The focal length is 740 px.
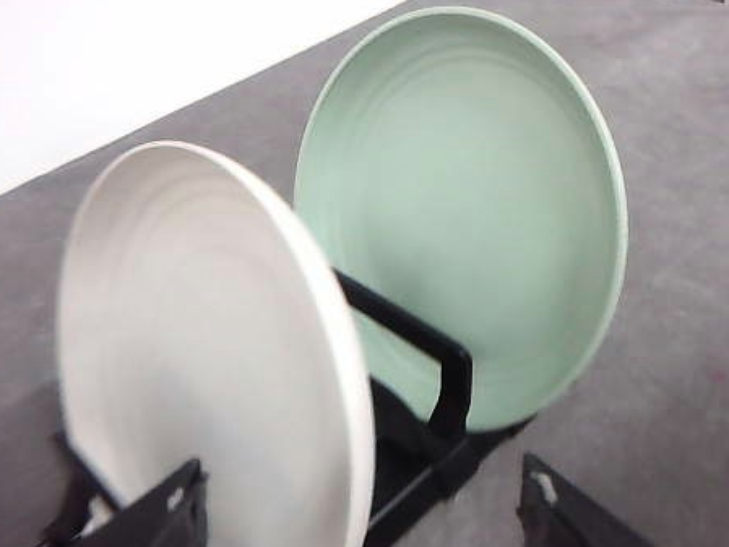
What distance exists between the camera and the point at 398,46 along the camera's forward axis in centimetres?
37.5

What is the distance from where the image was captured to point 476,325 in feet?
1.248

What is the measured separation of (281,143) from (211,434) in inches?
14.85

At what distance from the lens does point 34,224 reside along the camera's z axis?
59.4 centimetres

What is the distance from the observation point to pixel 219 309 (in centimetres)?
31.1

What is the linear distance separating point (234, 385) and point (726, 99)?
1.704 ft

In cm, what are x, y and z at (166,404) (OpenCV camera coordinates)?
(-9.2, 6.1, 33.9)

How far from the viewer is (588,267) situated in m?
0.327

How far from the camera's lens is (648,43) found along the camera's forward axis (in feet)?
2.407

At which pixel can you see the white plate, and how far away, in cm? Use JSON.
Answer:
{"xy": [205, 387], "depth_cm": 32.2}

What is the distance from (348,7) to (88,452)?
1.988 ft

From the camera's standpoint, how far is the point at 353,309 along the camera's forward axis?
0.404 meters

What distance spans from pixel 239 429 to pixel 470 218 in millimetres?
160

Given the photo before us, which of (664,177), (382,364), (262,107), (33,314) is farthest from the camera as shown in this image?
(262,107)

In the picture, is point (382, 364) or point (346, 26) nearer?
point (382, 364)

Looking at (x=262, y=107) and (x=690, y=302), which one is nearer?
(x=690, y=302)

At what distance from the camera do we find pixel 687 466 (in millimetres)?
364

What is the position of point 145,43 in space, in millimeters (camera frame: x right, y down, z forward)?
(-196, -206, 671)
